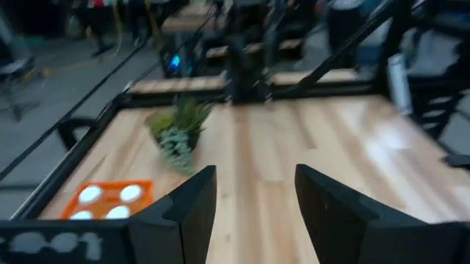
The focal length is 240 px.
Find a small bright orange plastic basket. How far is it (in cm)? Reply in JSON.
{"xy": [108, 201], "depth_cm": 33.6}
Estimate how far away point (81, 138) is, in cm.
52.1
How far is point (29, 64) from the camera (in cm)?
302.7
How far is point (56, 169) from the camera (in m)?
0.445
